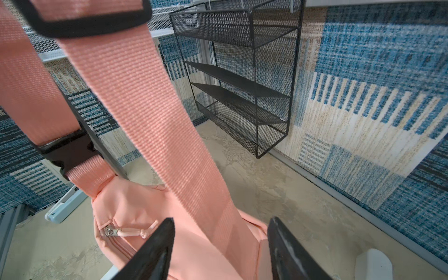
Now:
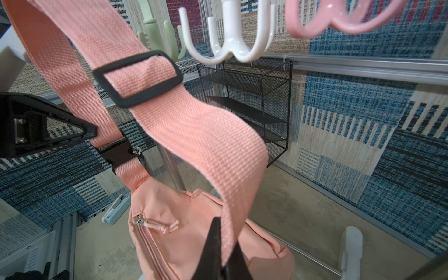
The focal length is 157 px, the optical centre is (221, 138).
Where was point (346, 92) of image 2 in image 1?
[389, 46]
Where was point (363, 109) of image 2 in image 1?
[415, 74]
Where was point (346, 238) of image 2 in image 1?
[365, 268]
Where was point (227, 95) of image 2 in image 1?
[215, 63]
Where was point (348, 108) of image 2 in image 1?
[388, 73]
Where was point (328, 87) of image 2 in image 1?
[359, 40]
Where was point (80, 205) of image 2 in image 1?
[26, 196]
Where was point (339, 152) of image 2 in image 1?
[360, 141]
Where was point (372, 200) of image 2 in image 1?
[401, 209]
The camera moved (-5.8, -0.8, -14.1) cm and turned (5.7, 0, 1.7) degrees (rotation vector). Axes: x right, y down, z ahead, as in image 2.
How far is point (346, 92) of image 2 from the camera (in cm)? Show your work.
In image 1: (389, 46)
Lens distortion: small, but non-square pixels can throw off triangulation
Depth ~ 39.9 cm
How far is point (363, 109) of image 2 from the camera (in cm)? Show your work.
In image 1: (415, 74)
Lens distortion: small
Corrected for the turn = (415, 74) rotated by (-5.7, 0, -1.7) degrees = (406, 86)
Disparity in x = 406 - 363 = 43 px
Pixels from centre = 406 - 221 = 185 px
Depth = (focal length * move right - pixels from centre * move ahead) / disparity = (157 * (-5.8) - 185 * (-14.1)) / 43 = (-910.6 - (-2608.5)) / 43 = 1697.9 / 43 = 39.5 cm
